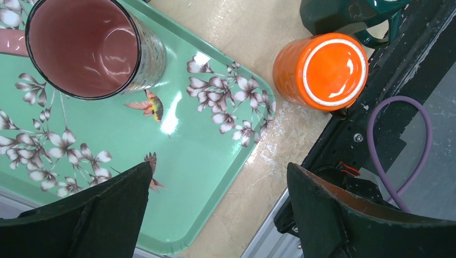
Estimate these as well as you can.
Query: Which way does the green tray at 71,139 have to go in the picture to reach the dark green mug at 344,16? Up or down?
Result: up
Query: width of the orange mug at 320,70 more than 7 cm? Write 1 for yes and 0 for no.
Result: 1
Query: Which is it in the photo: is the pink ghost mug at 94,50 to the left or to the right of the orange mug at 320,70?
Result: left
